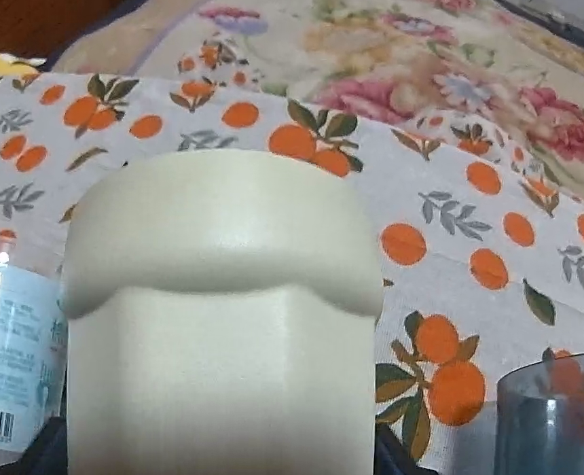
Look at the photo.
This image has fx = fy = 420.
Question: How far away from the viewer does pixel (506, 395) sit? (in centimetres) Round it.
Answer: 12 centimetres.

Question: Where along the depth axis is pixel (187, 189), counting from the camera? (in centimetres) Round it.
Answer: 8 centimetres.

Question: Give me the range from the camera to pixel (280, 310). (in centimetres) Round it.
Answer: 7 centimetres.

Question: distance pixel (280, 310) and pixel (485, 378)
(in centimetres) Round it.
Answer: 12 centimetres.

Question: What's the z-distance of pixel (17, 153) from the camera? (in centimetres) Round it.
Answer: 22 centimetres.

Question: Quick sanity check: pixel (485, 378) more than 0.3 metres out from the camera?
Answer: No.

